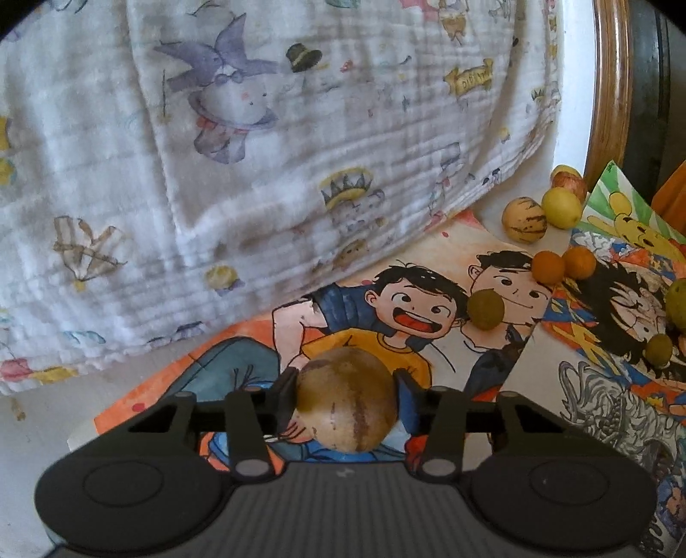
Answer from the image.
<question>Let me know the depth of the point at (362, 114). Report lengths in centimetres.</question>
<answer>approx. 14.8 centimetres</answer>
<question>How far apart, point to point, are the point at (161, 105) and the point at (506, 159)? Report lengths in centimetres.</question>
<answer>approx. 32.5 centimetres</answer>
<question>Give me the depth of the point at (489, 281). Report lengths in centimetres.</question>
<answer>approx. 25.8 centimetres</answer>
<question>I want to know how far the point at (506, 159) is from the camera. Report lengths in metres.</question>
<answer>approx. 0.290 metres</answer>
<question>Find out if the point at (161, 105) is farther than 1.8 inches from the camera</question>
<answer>yes</answer>
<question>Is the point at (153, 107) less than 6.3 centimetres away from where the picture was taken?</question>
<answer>no</answer>
